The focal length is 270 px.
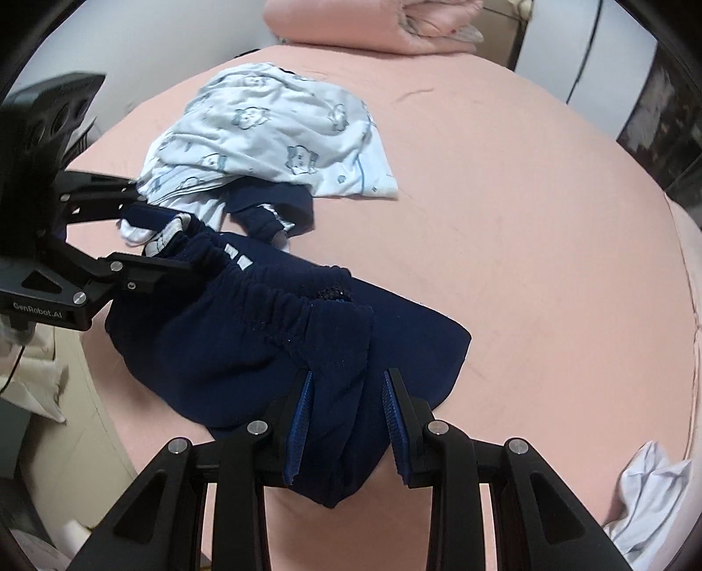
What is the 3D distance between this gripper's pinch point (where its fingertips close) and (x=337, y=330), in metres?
0.024

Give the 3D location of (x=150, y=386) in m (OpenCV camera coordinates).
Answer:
(-0.138, 0.058, 0.142)

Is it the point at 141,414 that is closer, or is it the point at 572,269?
the point at 141,414

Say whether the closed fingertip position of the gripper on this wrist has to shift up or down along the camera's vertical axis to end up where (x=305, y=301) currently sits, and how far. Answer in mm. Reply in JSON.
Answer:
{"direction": "up", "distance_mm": 37}

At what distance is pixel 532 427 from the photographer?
0.483 feet

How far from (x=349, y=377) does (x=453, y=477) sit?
0.267 feet

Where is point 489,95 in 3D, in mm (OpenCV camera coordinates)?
(306, -452, 396)

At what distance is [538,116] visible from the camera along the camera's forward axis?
37.9 centimetres

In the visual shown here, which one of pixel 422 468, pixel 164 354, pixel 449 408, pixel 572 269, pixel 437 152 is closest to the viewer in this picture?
pixel 422 468

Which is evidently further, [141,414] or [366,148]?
[366,148]

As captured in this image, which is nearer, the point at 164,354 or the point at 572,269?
the point at 164,354

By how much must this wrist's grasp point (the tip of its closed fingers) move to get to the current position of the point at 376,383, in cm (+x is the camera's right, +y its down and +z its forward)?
(1.3, 0.8, 1.3)

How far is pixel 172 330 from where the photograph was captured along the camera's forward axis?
12.9cm

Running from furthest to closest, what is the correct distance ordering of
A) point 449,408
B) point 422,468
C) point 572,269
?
point 572,269 → point 449,408 → point 422,468

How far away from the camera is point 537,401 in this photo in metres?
0.155

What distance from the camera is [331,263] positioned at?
204 mm

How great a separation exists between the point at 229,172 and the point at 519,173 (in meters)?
0.334

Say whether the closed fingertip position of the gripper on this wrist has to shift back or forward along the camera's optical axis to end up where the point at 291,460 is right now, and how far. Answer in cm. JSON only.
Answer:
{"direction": "back", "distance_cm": 6.0}

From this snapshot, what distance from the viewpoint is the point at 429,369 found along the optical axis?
0.156 m

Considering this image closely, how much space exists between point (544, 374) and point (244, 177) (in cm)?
30.7

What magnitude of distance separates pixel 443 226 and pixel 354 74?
1.465 ft

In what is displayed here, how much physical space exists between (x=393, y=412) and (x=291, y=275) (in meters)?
0.093

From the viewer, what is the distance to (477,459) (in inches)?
2.49

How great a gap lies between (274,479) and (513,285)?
21.7 centimetres

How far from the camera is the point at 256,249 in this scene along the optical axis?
164 mm

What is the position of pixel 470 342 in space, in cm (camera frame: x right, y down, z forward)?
(8.6, 2.9, 17.6)

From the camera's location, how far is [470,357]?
6.77 inches
